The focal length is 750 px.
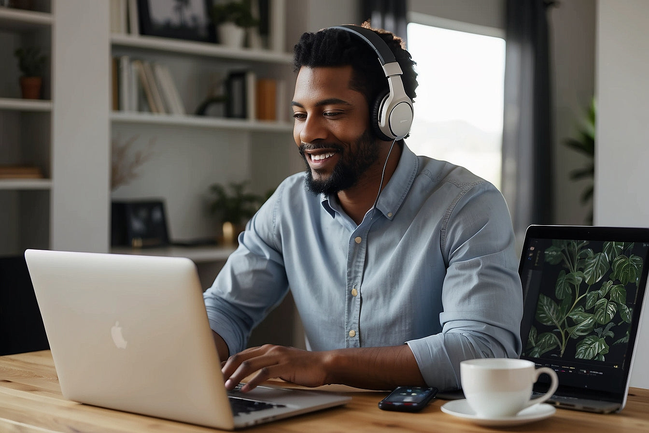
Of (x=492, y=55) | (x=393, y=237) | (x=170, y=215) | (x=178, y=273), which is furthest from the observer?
(x=492, y=55)

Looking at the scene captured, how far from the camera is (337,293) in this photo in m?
1.60

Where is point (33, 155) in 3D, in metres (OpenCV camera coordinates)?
(-1.25, -0.26, 3.23)

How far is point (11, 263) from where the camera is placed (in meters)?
2.20

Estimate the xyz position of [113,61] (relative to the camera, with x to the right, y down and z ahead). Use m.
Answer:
(-0.95, -0.70, 3.39)

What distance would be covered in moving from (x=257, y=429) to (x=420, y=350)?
15.1 inches

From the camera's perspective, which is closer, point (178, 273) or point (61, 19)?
point (178, 273)

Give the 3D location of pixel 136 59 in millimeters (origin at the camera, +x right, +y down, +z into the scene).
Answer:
(-889, -741, 3566)

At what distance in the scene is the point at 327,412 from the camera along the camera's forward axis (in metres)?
1.08

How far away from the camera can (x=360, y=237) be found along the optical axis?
1583 millimetres

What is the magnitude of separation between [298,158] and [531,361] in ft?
8.80

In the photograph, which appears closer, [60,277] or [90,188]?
[60,277]

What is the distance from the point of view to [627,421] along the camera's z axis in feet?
3.47

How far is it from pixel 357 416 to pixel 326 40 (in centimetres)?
83

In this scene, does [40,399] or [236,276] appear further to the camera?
[236,276]

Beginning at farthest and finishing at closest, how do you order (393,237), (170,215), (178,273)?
(170,215)
(393,237)
(178,273)

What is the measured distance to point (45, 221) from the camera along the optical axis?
316 centimetres

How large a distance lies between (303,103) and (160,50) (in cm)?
233

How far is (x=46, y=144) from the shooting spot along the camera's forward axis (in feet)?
10.3

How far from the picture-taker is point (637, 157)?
2.88 m

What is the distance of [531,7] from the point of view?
518 centimetres

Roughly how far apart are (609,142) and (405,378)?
2023 mm

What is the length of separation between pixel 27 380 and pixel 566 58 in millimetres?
5100
